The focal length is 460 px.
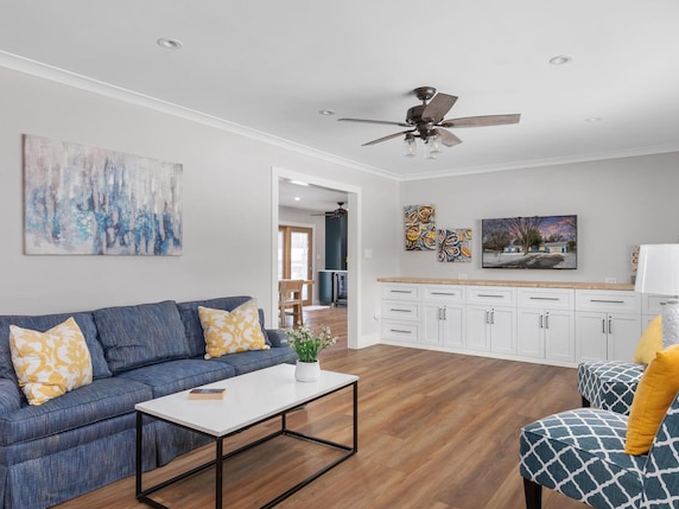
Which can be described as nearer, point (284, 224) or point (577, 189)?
point (577, 189)

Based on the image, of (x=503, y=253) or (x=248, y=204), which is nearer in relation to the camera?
(x=248, y=204)

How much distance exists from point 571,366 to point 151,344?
447cm

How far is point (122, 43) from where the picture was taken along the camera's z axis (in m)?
2.72

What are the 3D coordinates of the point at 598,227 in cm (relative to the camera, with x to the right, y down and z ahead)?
(315, -33, 551)

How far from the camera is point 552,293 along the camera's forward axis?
5280mm

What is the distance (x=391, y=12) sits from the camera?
238cm

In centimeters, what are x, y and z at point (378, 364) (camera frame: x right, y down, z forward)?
(45, 128, 525)

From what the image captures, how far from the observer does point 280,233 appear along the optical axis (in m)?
11.2

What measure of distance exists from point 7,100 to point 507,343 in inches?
210

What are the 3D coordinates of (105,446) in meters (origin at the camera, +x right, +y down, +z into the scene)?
(-1.28, 1.05, 2.49)

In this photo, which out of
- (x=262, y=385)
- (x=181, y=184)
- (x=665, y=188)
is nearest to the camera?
(x=262, y=385)

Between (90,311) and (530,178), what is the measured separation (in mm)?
5268

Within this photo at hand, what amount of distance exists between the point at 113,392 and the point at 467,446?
222 centimetres

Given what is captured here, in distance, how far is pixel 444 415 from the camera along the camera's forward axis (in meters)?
3.56

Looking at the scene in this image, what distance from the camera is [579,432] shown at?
2001 mm

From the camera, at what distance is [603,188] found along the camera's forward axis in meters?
5.48

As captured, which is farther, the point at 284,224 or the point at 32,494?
the point at 284,224

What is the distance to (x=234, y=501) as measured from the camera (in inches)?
91.6

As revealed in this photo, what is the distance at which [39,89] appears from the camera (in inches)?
120

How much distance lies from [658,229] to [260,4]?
5019 millimetres

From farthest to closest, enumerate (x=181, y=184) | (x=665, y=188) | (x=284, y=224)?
(x=284, y=224), (x=665, y=188), (x=181, y=184)

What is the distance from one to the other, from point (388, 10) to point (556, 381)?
3859mm
